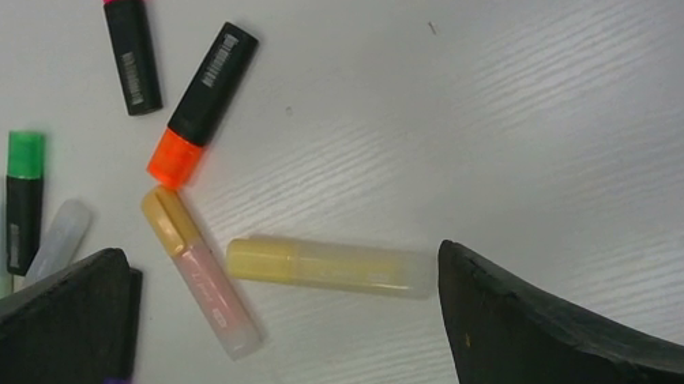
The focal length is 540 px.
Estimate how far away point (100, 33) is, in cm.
36.4
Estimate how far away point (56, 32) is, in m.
0.378
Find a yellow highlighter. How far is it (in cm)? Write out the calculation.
Location: (395, 273)
Edges: (328, 287), (333, 245)
Apparent size = √((333 - 328)² + (287 - 245)²) = 42 px
True size ≈ 2.3 cm
Distance = focal length · true size / apparent size = 540 · 2.3 / 42 = 29.6 cm
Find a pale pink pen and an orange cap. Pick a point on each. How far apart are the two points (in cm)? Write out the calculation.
Pale pink pen: at (168, 217), depth ≈ 33.3 cm
Orange cap: at (171, 166), depth ≈ 33.0 cm
Offset in the image plane ≈ 3.1 cm
Depth offset = 33.3 - 33.0 = 0.3 cm
Total distance = √(offset in the image plane² + depth offset²) = √(3.1² + 0.3²) = 3.1 cm
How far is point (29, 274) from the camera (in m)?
0.380
